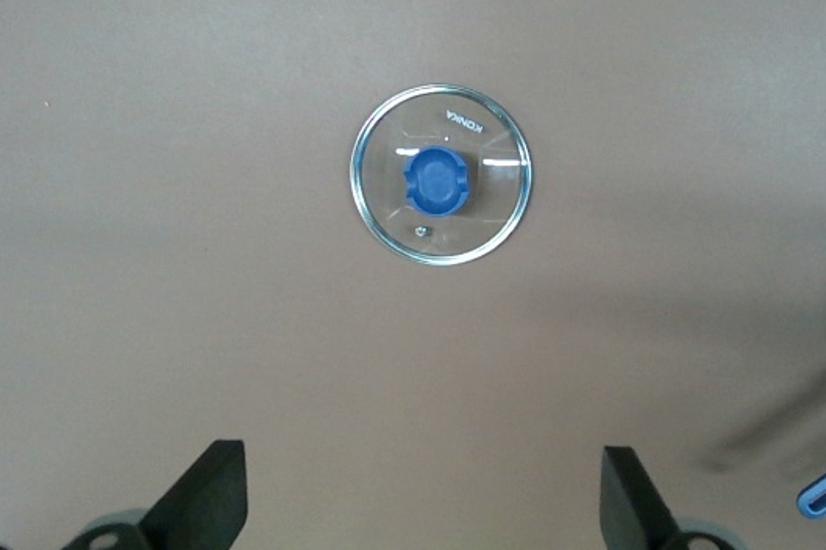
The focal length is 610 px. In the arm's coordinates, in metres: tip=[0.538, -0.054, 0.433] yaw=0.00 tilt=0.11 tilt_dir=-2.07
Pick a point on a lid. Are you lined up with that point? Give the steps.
Lid: pixel (444, 175)
Spot straight below the gripper: (476, 232)
Gap right in the picture ≈ -0.025 m
Gap up in the picture ≈ 0.059 m
Picture right, in the arm's axes = (cos(yaw), sin(yaw)) = (cos(0.00), sin(0.00)) = (1.000, 0.000)
Picture up, in the arm's axes = (-sin(yaw), cos(yaw)) = (0.000, 1.000)
Move = gap right × picture right + gap up × picture up = -0.025 × (1.000, 0.000) + 0.059 × (0.000, 1.000) = (-0.025, 0.059) m
Goal = tip + move = (0.538, -0.054) + (-0.025, 0.059) = (0.513, 0.005) m
Distance to move = √((-0.025)² + 0.059²) = 0.064 m
Lined up (within 0.02 m)? 0.064 ≥ 0.02, so no
